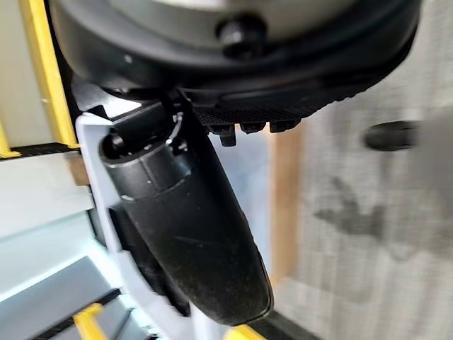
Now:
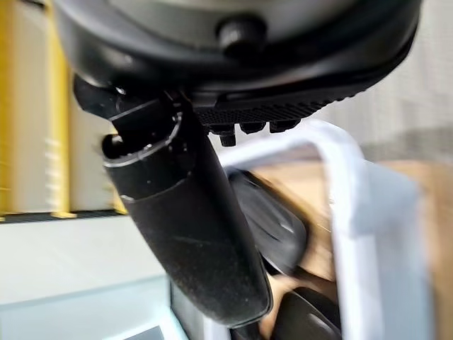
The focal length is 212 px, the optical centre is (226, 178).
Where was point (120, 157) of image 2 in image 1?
on the gripper
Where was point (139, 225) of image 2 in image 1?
on the gripper
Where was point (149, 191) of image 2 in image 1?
on the gripper
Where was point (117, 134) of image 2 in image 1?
on the gripper
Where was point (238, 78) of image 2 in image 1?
on the gripper
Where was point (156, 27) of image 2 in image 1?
on the gripper
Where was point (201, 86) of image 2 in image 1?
on the gripper
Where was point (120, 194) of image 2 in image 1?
on the gripper
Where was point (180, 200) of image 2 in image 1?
on the gripper
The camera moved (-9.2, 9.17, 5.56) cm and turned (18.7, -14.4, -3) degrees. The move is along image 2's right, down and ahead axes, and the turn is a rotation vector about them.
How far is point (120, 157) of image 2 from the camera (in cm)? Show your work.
In image 1: it moves with the camera, so can't triangulate
Depth ≈ 6.1 cm
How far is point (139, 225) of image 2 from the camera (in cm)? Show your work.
In image 1: it moves with the camera, so can't triangulate
Depth ≈ 6.9 cm
